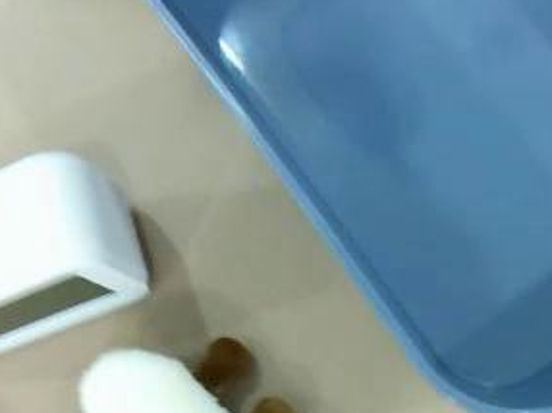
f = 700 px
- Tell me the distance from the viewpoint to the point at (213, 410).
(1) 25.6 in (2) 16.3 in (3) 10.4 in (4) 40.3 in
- 3
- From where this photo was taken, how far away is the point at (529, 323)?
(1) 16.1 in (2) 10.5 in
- 2
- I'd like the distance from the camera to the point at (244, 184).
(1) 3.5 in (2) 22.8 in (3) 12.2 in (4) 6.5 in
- 3
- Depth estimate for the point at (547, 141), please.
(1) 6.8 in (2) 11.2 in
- 2
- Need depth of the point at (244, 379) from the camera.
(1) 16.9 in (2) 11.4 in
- 2
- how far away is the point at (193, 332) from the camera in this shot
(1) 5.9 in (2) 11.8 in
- 2
